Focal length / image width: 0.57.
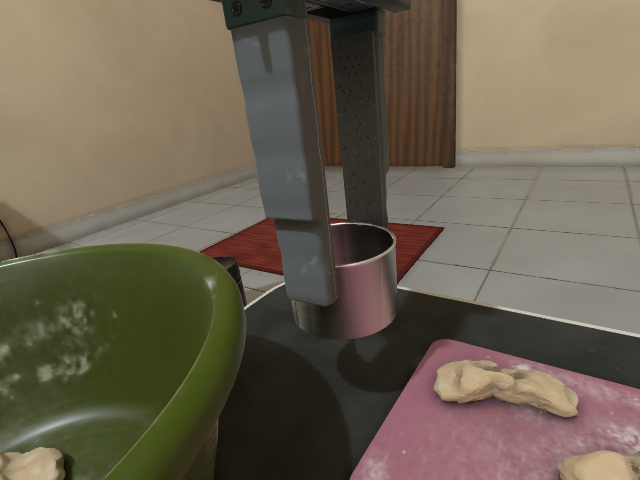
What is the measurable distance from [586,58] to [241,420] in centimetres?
193.3

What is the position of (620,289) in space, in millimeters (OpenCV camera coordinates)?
(615, 101, 761)

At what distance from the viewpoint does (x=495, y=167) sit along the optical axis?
1.861 metres

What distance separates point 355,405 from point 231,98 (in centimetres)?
225.4

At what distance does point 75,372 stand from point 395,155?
6.733 feet

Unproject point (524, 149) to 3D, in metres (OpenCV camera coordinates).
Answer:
(0.977, -0.432, 1.775)

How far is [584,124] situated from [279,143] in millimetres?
1930

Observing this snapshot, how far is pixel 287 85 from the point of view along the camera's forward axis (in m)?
0.135

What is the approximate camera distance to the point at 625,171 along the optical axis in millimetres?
1521

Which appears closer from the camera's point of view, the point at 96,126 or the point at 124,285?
the point at 124,285

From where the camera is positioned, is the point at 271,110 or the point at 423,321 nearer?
the point at 271,110

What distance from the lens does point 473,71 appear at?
5.823 feet

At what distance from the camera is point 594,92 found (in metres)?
1.556

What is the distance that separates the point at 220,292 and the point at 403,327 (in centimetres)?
18.8

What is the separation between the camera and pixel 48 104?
1.466 metres

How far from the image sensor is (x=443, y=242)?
1.089 meters

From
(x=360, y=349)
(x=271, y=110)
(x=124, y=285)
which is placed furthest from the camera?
(x=360, y=349)

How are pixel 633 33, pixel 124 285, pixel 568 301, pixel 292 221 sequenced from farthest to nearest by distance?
pixel 633 33 → pixel 568 301 → pixel 124 285 → pixel 292 221

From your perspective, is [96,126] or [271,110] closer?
[271,110]

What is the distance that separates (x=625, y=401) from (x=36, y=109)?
186.2cm

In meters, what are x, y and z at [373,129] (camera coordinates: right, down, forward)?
(0.030, -0.061, 0.206)

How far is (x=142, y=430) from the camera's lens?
9.20 inches

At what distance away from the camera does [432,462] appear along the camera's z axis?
0.187m
